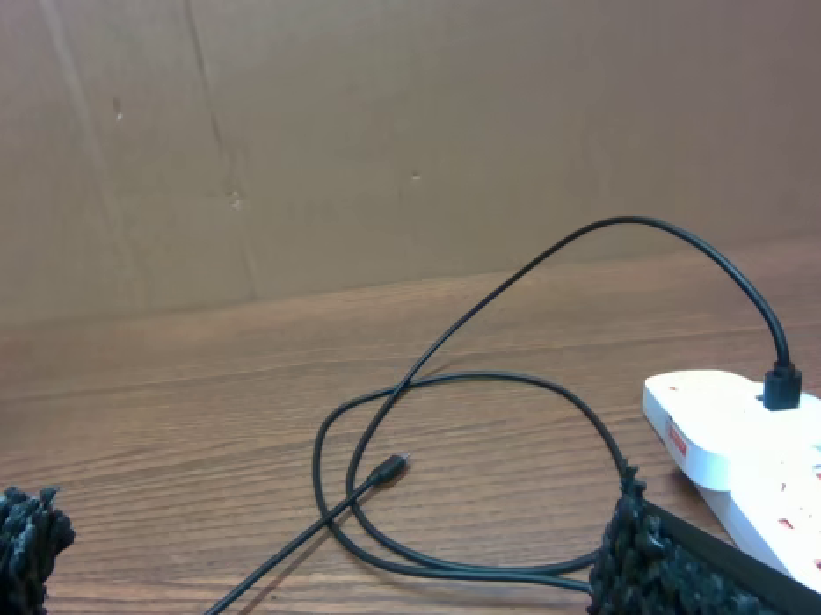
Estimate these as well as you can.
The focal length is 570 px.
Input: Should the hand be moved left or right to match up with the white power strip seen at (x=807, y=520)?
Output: right
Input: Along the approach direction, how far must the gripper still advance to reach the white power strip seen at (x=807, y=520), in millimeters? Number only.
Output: 122
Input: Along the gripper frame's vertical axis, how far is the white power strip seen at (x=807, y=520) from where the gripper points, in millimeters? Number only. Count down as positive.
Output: 119
